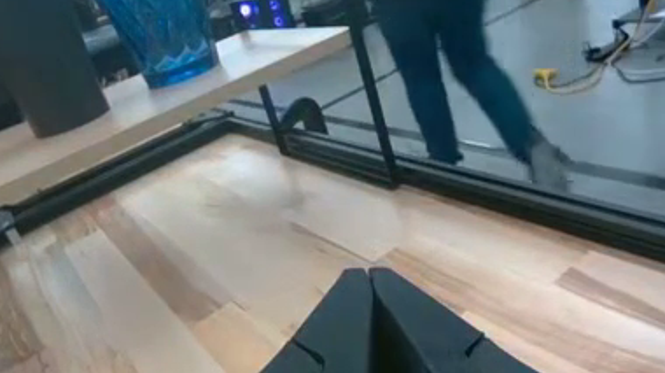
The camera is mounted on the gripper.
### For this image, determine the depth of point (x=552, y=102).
That's 2813 millimetres.

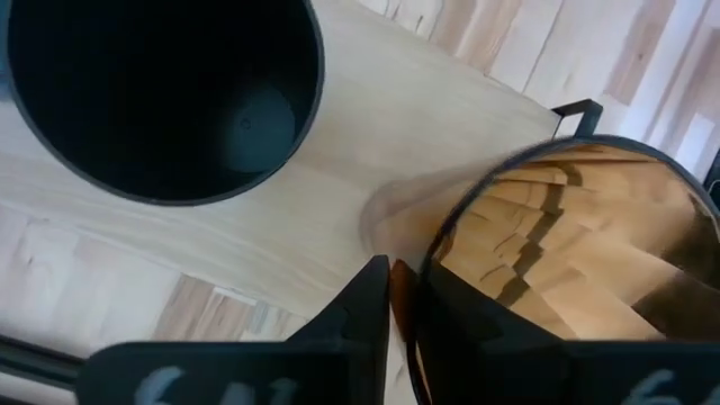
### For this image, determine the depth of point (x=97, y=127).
That's 109 millimetres.

